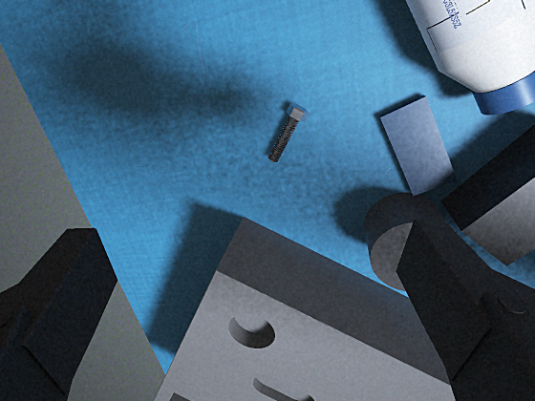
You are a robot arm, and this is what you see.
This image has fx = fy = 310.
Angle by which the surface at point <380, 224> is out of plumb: 0°
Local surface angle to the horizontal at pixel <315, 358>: 0°
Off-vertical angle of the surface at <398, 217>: 0°
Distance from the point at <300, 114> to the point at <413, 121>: 3 inches
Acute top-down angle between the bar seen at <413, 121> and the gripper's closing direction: 61°
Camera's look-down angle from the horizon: 61°
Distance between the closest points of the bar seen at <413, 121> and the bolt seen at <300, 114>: 2 inches
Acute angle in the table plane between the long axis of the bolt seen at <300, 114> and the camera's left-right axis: 64°
